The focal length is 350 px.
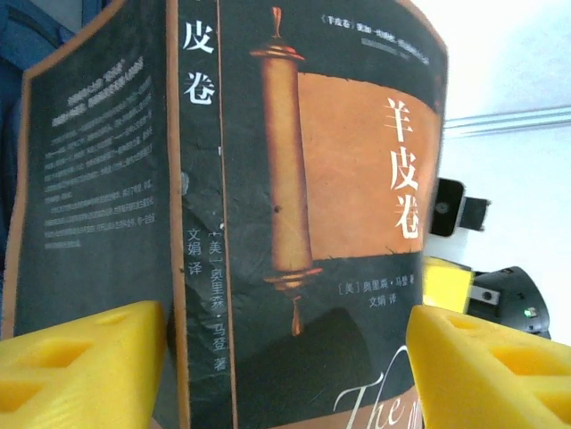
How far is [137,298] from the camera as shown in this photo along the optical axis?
0.107 metres

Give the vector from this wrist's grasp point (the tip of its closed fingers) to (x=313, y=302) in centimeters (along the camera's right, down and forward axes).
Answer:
(0.7, -0.5, 0.3)

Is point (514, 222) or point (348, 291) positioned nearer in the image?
point (348, 291)

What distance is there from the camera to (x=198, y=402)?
0.282 feet

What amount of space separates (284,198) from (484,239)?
779mm

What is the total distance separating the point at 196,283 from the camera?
0.285 feet

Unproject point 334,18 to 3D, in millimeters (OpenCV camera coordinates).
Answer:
(16, -62, 110)

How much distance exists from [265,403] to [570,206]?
2.892ft

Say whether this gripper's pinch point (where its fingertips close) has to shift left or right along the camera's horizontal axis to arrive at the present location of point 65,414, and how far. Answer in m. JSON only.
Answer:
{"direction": "left", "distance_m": 0.036}

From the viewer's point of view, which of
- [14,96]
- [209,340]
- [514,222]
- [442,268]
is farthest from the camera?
[514,222]

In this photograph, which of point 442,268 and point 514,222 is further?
point 514,222

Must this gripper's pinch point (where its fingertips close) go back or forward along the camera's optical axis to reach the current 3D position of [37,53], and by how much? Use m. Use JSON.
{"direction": "forward", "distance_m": 0.189}

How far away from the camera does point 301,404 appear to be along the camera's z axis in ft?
0.316

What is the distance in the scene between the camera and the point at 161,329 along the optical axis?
92 millimetres

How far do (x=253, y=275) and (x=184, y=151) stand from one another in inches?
1.43

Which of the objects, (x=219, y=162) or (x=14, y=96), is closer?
(x=219, y=162)

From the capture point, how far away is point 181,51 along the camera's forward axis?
0.088 m

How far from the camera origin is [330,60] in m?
0.104

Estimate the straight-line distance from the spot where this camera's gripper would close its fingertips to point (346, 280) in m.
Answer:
0.021

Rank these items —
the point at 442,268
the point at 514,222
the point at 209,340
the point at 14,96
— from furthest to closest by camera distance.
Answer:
the point at 514,222, the point at 14,96, the point at 442,268, the point at 209,340

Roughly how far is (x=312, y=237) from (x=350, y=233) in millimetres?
12

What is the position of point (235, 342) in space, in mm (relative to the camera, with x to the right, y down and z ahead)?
(-12, 33, 89)

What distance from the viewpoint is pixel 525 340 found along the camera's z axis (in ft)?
0.233

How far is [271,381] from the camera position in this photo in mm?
93

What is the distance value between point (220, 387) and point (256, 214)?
0.045m

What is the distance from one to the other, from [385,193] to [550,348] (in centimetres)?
5.6

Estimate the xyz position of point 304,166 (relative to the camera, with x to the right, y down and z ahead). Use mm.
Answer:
(6, -13, 97)
